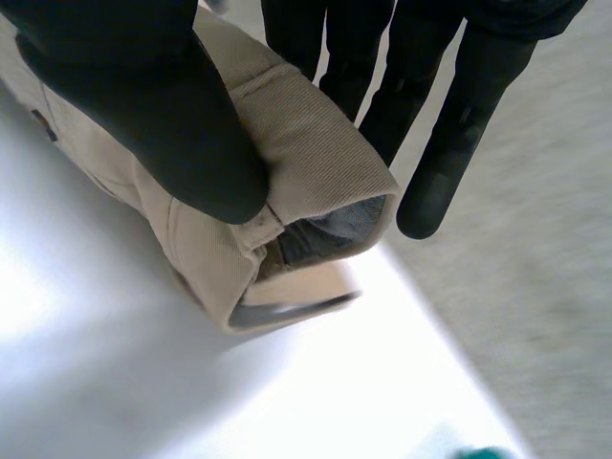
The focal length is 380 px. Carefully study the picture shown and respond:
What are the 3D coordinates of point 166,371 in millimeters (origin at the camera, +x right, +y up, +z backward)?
(-76, -82, -211)

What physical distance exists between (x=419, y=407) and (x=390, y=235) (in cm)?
30.6

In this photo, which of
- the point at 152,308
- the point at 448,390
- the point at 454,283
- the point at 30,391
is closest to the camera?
the point at 30,391

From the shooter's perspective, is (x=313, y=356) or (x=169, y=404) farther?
(x=313, y=356)

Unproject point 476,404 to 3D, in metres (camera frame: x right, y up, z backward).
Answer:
(0.229, -0.235, -0.491)

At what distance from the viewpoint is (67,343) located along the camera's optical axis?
0.186m

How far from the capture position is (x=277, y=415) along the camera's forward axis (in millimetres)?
244

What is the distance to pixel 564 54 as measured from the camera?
0.499 m

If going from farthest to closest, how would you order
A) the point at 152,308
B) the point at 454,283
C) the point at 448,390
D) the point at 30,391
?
the point at 454,283
the point at 448,390
the point at 152,308
the point at 30,391

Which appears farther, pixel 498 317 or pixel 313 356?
pixel 498 317

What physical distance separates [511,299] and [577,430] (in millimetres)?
188

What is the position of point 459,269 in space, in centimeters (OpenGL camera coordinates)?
(24.0, -6.6, -57.6)

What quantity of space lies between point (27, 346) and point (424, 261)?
537 mm

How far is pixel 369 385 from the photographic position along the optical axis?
0.339 m

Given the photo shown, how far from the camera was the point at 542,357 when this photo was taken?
0.523 m

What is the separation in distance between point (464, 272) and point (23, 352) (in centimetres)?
54.9

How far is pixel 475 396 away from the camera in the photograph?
50.8cm

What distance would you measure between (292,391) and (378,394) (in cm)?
11.3

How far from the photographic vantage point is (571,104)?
497 mm

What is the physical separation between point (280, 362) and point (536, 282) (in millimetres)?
425

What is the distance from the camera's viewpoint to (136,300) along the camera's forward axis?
0.730 ft

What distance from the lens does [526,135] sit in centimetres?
52.4

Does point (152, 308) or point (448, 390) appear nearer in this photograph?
point (152, 308)
